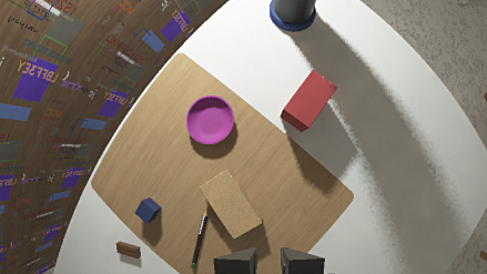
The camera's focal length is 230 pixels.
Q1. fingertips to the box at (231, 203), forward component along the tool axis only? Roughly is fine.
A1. About 20 cm

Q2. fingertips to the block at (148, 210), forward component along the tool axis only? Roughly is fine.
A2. About 20 cm

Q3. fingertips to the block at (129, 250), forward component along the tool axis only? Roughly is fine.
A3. About 22 cm

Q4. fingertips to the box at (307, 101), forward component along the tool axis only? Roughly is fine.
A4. About 17 cm

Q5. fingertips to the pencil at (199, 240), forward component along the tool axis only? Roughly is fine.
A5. About 23 cm

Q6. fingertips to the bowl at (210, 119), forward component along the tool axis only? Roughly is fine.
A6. About 23 cm

